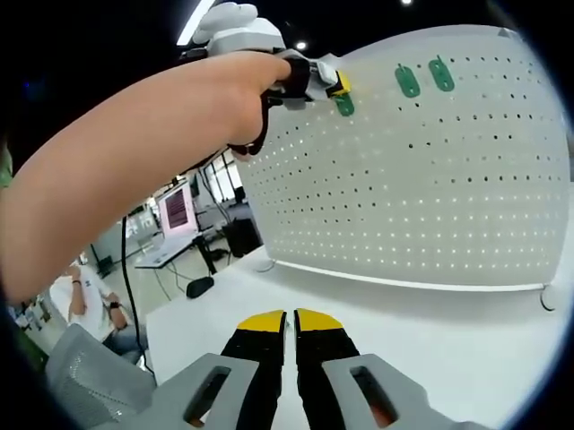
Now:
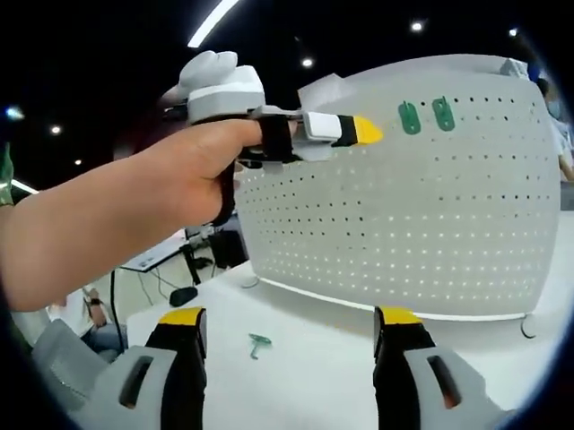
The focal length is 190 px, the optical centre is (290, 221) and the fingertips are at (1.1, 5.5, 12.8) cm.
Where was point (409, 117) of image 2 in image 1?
[407, 81]
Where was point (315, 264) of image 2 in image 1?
[328, 241]
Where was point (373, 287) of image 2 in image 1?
[389, 259]
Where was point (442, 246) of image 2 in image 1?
[456, 212]
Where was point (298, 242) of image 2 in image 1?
[309, 219]
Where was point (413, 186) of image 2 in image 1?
[420, 151]
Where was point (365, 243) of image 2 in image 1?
[377, 213]
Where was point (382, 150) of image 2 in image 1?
[384, 115]
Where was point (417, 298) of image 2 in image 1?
[435, 269]
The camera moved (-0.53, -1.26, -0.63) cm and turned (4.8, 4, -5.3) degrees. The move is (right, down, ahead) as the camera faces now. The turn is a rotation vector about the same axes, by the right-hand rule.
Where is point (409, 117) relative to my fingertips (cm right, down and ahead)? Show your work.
In image 1: (407, 81)
Lens distortion: too large to triangulate
Estimated depth ≈ 18.7 cm
Right of the camera ≈ 15.9 cm
Down from the camera ≈ -13.8 cm
Offset = (right, down, depth) − fingertips = (15.9, -13.8, 18.7) − (1.1, 5.5, 12.8) = (14.8, -19.3, 5.9) cm
Between the fingers? no
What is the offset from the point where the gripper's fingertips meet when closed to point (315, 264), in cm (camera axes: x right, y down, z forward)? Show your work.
In image 1: (328, 241)
Lens distortion: small
Without the rotation = (328, 241) rotated by (-4.8, -4, 5.3) degrees = (312, 260)
Parallax in y = 260 − 264 = -4 px, too small to triangulate
Estimated depth ≈ 37.7 cm
Right of the camera ≈ 5.1 cm
Down from the camera ≈ 8.8 cm
Offset = (right, down, depth) − fingertips = (5.1, 8.8, 37.7) − (1.1, 5.5, 12.8) = (4.0, 3.3, 24.9) cm
Between the fingers? no
